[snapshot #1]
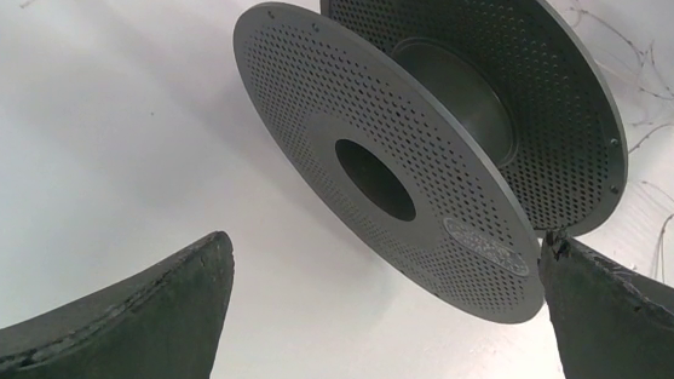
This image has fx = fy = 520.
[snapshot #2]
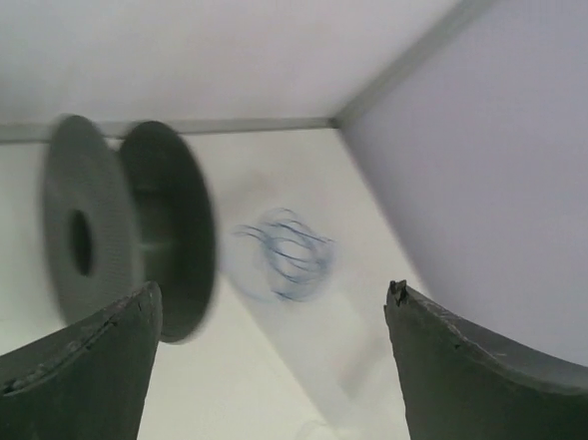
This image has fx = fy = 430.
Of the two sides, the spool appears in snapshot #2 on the left.
